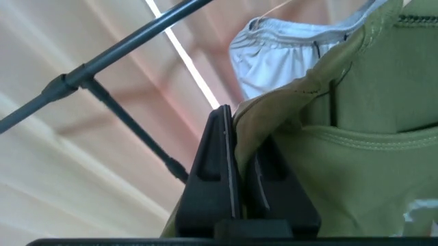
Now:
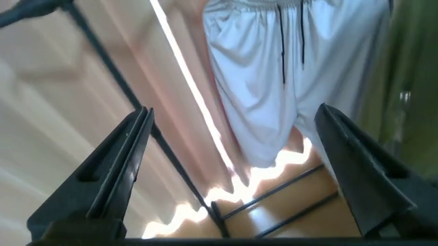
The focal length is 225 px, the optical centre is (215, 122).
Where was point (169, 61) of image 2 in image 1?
[197, 98]
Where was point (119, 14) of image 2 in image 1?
[143, 59]
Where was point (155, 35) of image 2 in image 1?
[181, 76]
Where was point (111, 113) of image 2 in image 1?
[145, 149]
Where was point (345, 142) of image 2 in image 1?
on the gripper
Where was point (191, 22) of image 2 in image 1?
[218, 57]
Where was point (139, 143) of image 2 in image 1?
on the gripper
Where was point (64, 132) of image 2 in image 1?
[103, 172]
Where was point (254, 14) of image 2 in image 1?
[287, 50]
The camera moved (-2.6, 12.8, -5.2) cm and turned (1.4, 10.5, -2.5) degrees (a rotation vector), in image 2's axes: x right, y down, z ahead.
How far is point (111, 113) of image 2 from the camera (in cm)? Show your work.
Match in image 1: (145, 149)
Lens distortion: small
Without the rotation = (145, 149) rotated by (-1.4, -10.5, 2.5) degrees = (95, 153)
Shift in y = 153 - 113 = 40 px
Pixels from centre = 153 - 122 = 31 px
Depth = (focal length · move down - pixels from centre · move ahead) / shift = (225 · 12.8 - 31 · (-5.2)) / 40 = (2880 - (-161.2)) / 40 = 3041.2 / 40 = 76.0 cm
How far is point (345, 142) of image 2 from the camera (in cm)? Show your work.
Match in image 1: it moves with the camera, so can't triangulate
Depth ≈ 12.2 cm
